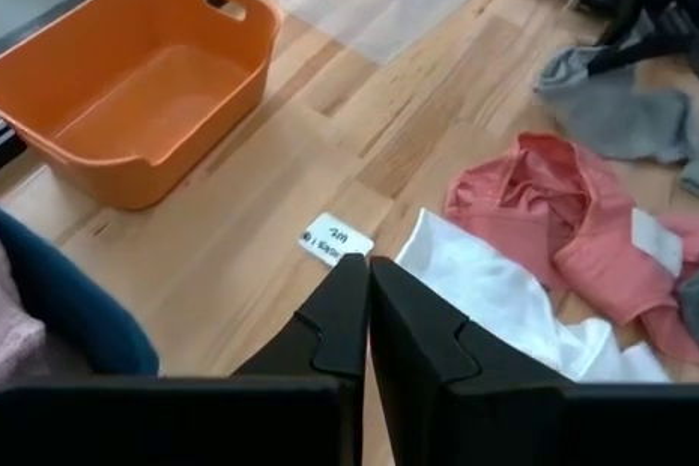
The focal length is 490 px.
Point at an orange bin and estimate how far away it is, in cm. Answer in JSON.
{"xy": [130, 84], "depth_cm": 45.1}
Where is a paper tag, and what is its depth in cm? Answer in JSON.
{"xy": [331, 239], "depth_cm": 37.4}
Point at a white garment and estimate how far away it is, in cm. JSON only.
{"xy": [487, 286], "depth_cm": 34.3}
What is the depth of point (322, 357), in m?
0.062
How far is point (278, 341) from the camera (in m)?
0.067
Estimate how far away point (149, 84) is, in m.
0.454
